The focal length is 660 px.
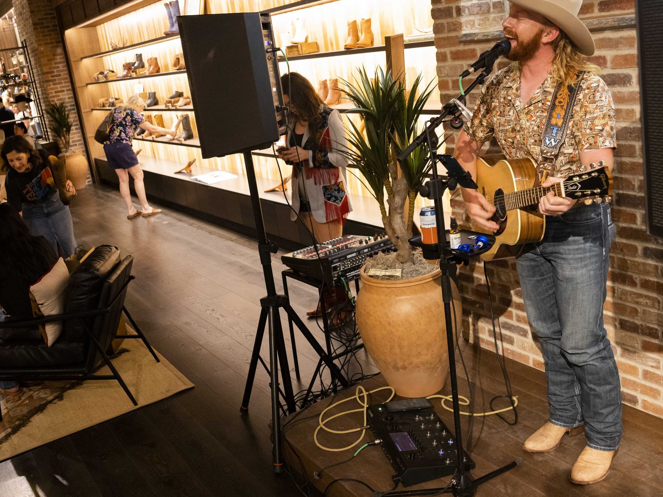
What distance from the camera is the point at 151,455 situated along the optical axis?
3112mm

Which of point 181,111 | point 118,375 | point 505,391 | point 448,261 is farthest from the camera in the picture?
point 181,111

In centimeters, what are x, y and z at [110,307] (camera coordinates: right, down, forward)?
(-118, 31, 346)

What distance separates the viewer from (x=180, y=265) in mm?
5892

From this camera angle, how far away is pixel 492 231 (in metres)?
2.28

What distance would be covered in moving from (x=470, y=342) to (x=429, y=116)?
1.74 metres

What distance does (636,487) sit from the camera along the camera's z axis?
220cm

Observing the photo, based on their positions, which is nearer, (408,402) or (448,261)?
(448,261)

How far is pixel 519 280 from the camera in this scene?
2553mm

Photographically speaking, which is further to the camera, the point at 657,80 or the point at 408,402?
the point at 408,402

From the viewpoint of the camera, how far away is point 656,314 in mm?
2458

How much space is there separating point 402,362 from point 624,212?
1.06m

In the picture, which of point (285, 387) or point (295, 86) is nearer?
point (285, 387)

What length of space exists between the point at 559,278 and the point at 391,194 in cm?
94

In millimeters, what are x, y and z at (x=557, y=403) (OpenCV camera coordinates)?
(842, 580, 2475)

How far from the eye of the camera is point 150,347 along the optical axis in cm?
404

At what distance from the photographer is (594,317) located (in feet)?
7.15

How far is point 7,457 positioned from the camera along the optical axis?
3.27 meters

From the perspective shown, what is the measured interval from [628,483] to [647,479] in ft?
0.22

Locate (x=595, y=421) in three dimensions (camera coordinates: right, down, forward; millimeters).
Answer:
(909, 597, 2286)

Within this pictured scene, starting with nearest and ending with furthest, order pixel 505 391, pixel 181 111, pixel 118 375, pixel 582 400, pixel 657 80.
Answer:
pixel 657 80
pixel 582 400
pixel 505 391
pixel 118 375
pixel 181 111

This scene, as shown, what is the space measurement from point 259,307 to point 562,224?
9.40ft

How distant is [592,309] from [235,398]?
2007mm
